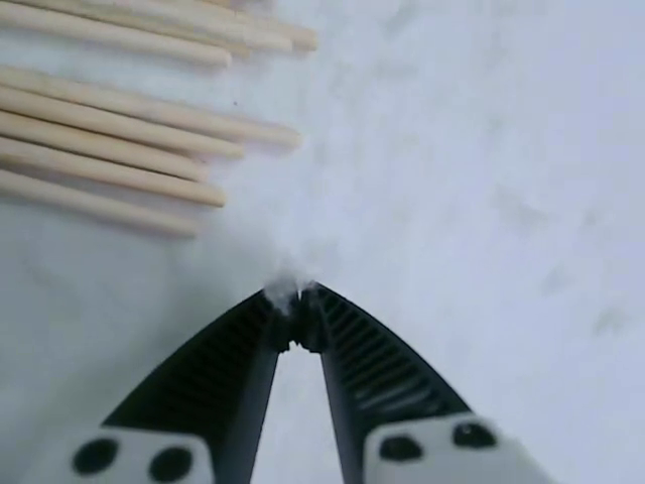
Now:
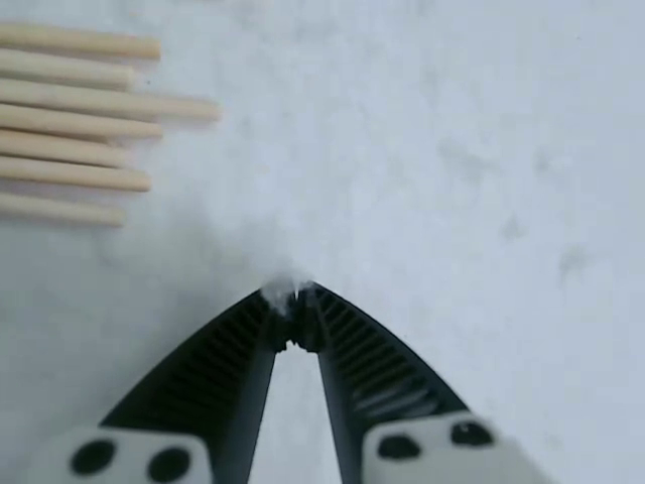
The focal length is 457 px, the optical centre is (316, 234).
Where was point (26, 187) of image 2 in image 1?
[113, 190]
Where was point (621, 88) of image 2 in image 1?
out of view
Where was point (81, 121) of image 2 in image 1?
[172, 135]
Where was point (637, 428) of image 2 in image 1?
out of view
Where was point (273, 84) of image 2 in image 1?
[350, 118]
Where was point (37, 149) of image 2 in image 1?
[129, 156]
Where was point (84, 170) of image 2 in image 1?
[169, 181]
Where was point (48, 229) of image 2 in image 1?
[127, 232]
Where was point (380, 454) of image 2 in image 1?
on the gripper
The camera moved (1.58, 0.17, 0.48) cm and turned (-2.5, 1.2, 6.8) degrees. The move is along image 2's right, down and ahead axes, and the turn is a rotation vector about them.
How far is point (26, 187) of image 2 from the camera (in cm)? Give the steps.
Same point in image 1: (113, 190)
Lens distortion: small
Corrected for the turn = (113, 190) rotated by (2.5, -1.2, -6.8) degrees = (96, 195)
Parallax in x = 96 − 26 = 70 px
Pixels from centre = 96 − 316 = -220 px
Depth = (focal length × move right − pixels from centre × move ahead) ÷ parallax = (457 × 1.58 − (-220) × 0.48) ÷ 70 = (722.06 − (-105.6)) ÷ 70 = 827.66 ÷ 70 = 11.8 cm
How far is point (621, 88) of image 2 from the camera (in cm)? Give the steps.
Same point in image 1: out of view, so can't triangulate
Depth ≈ 17.8 cm
